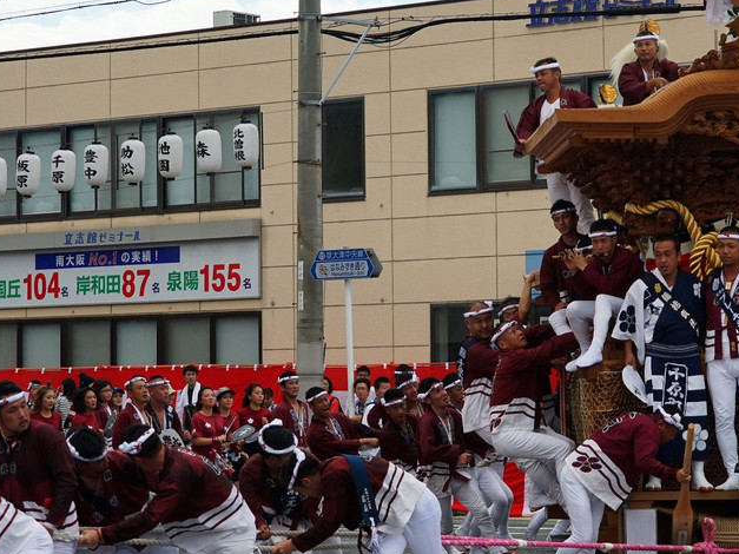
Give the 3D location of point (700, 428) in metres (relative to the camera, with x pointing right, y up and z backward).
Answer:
(2.44, -1.12, -11.62)

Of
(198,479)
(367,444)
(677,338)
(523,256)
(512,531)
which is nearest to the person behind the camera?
(198,479)

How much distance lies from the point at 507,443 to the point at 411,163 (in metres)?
15.8

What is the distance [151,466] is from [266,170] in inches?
816

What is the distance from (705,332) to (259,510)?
141 inches

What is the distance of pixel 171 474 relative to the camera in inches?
377

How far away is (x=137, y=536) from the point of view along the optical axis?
9608 mm

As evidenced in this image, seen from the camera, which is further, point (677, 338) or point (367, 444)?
point (367, 444)

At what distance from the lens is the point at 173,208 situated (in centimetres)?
3136

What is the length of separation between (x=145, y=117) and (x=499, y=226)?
26.2 feet

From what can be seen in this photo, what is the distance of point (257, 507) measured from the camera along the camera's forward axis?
1059 centimetres

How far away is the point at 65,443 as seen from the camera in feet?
32.9

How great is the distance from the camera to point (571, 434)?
13095 mm

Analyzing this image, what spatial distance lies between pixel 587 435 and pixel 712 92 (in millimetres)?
2774

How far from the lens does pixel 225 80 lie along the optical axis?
30.4m

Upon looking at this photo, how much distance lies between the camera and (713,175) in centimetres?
1245

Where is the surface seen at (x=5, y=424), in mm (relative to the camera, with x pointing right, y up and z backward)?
(-2286, -928, -9995)

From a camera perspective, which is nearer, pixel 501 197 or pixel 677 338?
pixel 677 338

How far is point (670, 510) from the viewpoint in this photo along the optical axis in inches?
462

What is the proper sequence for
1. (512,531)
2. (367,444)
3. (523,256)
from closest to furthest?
(367,444), (512,531), (523,256)

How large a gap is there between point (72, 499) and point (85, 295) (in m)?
22.6

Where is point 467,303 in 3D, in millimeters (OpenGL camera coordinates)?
(1728, -468, -27895)

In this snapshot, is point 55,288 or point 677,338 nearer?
point 677,338
